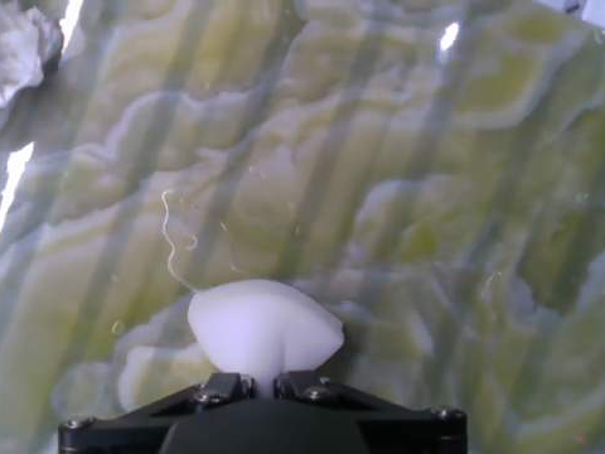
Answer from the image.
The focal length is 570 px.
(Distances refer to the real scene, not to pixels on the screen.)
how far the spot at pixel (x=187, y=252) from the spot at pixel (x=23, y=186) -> 8.5cm
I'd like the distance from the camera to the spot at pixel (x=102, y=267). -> 26.8cm
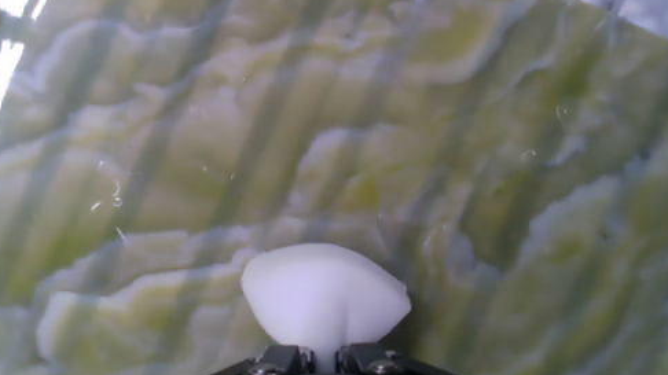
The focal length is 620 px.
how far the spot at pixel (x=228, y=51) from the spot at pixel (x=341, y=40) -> 5.0cm
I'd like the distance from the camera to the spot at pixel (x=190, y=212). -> 27.5cm
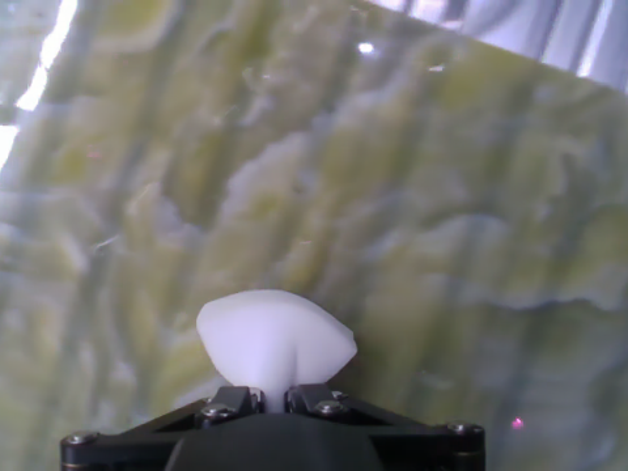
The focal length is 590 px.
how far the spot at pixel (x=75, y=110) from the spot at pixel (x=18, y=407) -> 14.4cm
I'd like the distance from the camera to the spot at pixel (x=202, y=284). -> 27.6cm
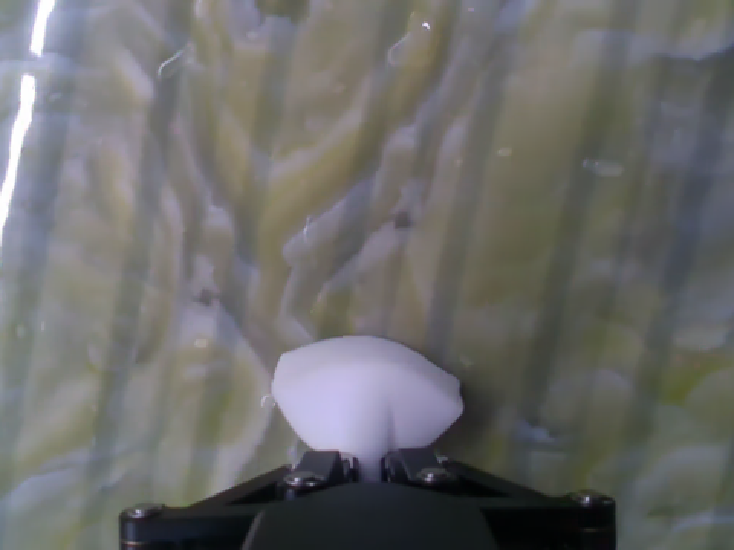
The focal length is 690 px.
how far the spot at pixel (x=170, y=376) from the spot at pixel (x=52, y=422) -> 5.2cm
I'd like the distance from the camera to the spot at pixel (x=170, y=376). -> 27.4cm
